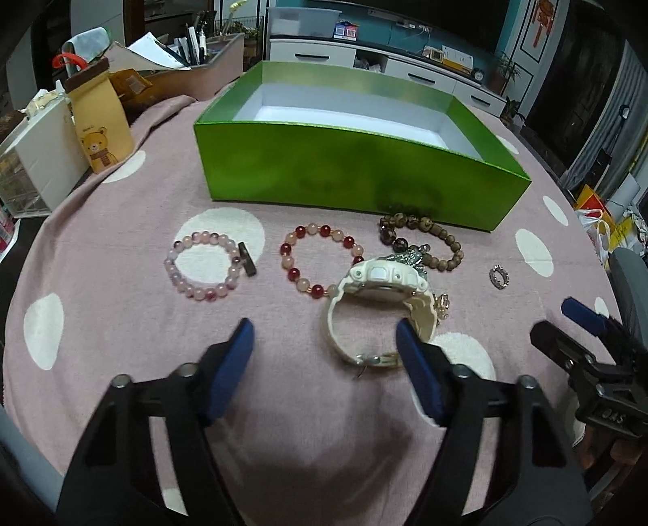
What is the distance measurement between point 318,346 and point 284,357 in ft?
0.069

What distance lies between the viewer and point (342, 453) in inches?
4.09

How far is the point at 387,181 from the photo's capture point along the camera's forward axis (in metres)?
0.174

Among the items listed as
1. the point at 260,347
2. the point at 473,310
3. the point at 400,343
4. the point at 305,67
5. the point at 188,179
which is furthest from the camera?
the point at 305,67

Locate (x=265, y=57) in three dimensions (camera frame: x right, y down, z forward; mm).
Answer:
(-440, -1486, 1373)

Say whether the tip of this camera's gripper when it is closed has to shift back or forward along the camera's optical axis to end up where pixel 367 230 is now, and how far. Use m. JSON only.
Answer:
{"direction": "forward", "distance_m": 0.064}

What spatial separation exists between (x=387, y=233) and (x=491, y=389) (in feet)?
0.455

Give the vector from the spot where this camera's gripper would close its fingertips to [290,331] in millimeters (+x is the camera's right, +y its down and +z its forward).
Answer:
(-19, 10, 12)

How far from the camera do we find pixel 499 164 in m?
0.197

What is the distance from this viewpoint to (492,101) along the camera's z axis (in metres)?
1.498

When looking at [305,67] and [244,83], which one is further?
[305,67]

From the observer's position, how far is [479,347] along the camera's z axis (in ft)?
0.481

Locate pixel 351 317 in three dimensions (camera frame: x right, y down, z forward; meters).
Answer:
(0.017, 0.038, 0.152)

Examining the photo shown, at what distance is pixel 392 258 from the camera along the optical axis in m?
0.172

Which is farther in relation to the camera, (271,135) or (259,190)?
(259,190)

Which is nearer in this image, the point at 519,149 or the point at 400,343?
the point at 400,343

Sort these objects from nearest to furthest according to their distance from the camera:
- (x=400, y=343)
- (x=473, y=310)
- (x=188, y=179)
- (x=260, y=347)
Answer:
1. (x=400, y=343)
2. (x=260, y=347)
3. (x=473, y=310)
4. (x=188, y=179)

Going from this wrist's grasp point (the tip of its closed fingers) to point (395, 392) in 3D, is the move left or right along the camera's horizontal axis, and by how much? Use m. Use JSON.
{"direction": "right", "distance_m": 0.043}

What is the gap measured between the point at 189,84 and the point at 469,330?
48.0 cm

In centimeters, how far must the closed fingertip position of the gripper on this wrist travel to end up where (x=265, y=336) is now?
3.7

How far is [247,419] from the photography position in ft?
0.358

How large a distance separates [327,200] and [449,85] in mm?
2063

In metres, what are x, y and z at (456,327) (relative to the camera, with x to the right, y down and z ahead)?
(0.094, 0.051, 0.154)

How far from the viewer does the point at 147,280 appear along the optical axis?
0.144 meters

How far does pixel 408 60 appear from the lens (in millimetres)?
1311

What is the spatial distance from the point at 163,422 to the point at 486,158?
0.361 metres

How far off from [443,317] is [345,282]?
76 millimetres
